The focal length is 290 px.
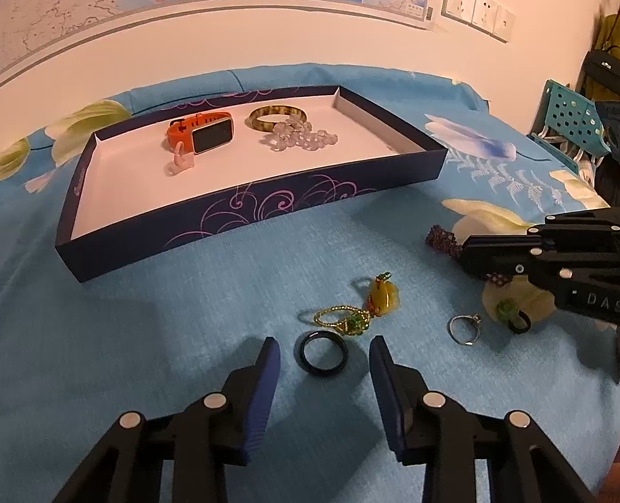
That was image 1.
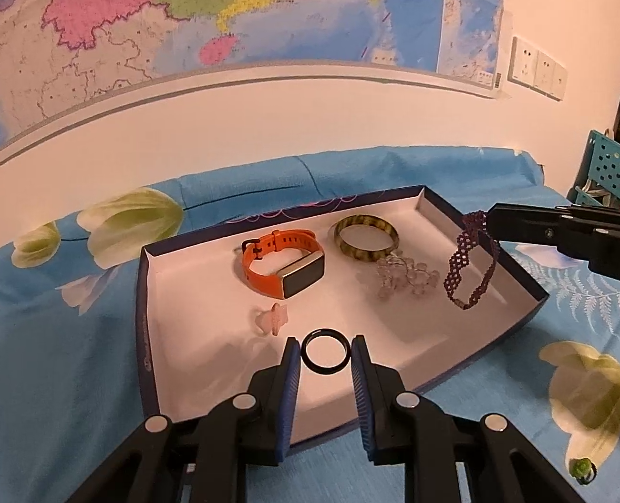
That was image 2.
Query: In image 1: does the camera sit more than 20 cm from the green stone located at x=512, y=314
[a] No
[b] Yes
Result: a
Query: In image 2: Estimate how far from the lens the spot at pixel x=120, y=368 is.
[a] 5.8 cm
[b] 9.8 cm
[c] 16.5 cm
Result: c
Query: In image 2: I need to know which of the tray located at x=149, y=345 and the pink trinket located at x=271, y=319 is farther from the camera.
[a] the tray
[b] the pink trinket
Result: b
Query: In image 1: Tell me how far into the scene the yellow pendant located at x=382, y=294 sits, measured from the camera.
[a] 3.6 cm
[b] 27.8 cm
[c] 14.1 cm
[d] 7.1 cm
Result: c
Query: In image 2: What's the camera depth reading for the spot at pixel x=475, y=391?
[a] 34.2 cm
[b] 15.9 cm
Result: b
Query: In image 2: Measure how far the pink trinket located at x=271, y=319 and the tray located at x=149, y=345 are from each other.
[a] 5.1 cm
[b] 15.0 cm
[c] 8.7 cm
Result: c
